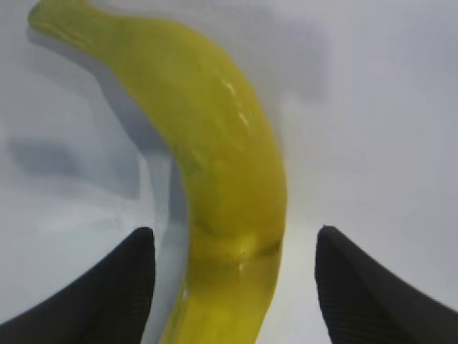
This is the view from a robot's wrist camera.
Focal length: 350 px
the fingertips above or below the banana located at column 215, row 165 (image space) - below
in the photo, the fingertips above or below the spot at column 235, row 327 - above
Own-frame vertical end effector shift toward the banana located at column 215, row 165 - up
